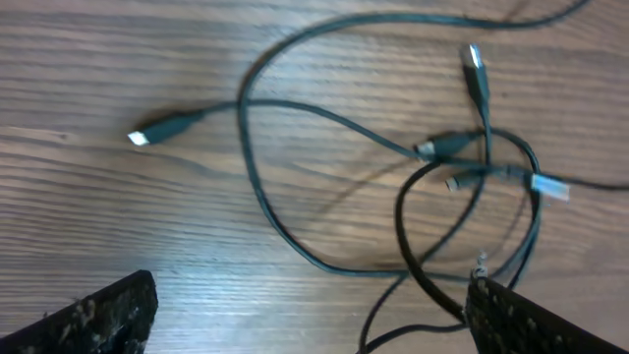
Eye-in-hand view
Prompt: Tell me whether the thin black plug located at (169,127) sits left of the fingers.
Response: Yes.

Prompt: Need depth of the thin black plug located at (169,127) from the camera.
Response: 0.182 m.

